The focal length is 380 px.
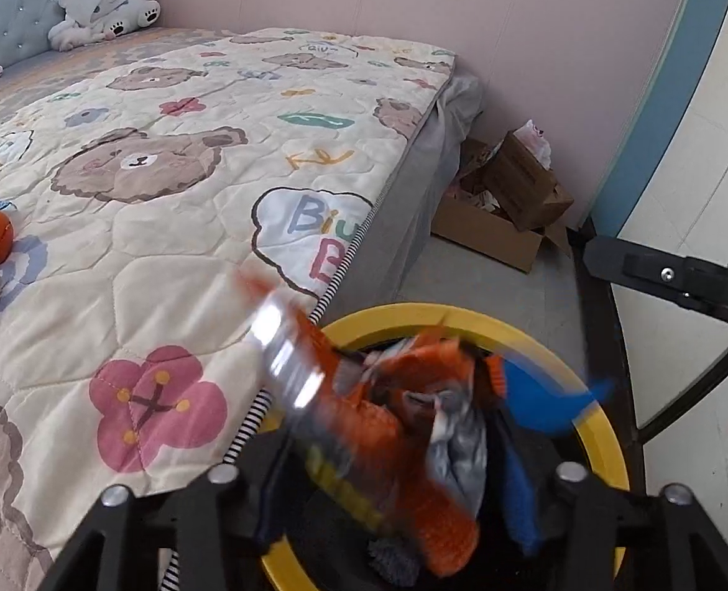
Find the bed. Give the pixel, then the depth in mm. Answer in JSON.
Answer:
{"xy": [147, 193], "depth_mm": 315}

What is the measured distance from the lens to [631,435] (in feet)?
2.220

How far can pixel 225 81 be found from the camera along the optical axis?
0.640 meters

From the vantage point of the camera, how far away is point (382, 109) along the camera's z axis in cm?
60.4

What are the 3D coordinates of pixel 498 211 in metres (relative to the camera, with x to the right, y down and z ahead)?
(0.501, -0.319, 1.356)

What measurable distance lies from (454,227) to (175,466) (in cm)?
130.8

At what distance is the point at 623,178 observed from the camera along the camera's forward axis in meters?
1.174

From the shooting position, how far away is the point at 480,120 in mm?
1432

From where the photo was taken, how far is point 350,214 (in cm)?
34.8

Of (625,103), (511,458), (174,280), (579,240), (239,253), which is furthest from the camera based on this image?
(579,240)

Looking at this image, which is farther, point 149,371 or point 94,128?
point 94,128

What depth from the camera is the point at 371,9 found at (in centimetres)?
127.8

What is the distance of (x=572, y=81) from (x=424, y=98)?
90.3cm

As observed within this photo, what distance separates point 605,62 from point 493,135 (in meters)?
0.591

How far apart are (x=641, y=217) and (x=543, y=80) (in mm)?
683

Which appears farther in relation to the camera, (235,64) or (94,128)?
(235,64)

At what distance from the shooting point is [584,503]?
0.059 m

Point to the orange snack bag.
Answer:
(396, 429)

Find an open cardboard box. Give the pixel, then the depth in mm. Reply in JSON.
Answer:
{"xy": [511, 206], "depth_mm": 1309}

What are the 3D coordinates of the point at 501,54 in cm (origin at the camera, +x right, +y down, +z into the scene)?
(51.8, -95.7, 122.1)
